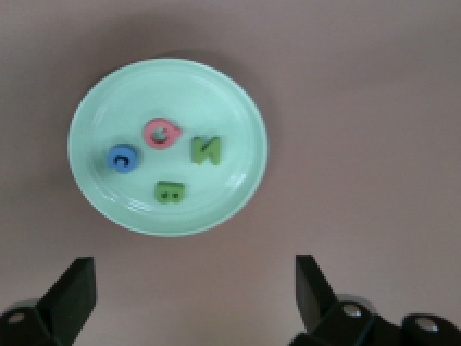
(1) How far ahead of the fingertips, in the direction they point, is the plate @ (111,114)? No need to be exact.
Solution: About 19 cm
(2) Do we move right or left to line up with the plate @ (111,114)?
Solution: Left
